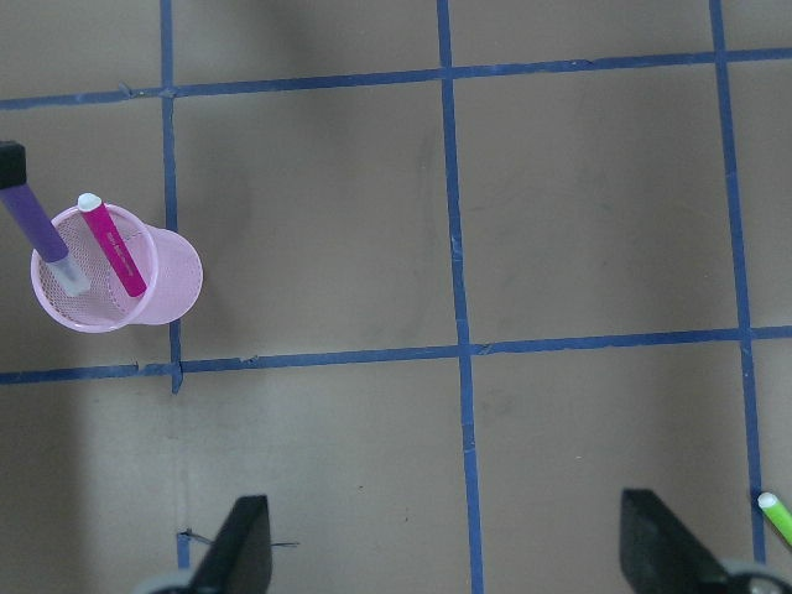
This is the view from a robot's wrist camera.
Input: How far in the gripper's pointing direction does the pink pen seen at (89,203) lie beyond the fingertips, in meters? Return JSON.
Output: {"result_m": 0.220}
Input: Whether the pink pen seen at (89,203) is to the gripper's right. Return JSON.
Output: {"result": false}
